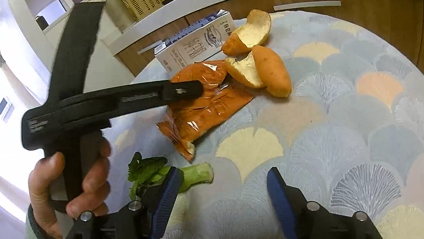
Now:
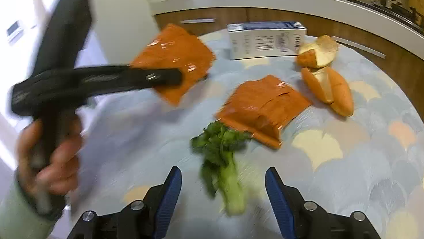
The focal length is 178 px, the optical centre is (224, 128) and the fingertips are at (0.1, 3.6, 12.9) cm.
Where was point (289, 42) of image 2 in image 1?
[220, 34]
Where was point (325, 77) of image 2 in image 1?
[252, 59]
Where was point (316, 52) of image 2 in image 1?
[243, 33]
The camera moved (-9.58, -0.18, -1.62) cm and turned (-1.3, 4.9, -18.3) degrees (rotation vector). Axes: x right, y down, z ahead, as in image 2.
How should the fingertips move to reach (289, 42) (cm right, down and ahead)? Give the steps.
In image 1: (220, 34)
Lens distortion: too large to triangulate
Estimated depth ≈ 26.1 cm
Right of the camera ≈ 11.0 cm
Down from the camera ≈ -14.6 cm
From the fingertips = (right, down, depth) − fingertips = (11.0, -14.6, 26.1) − (0.1, 3.6, 12.9) = (10.9, -18.2, 13.2) cm
Between the fingers? no
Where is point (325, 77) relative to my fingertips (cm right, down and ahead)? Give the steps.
In image 1: (252, 59)
Lens distortion: too large to triangulate
Estimated depth ≈ 19.4 cm
Right of the camera ≈ 12.8 cm
Down from the camera ≈ -6.5 cm
From the fingertips = (right, down, depth) − fingertips = (12.8, -6.5, 19.4) − (0.1, 3.6, 12.9) = (12.7, -10.1, 6.5) cm
Between the fingers? no
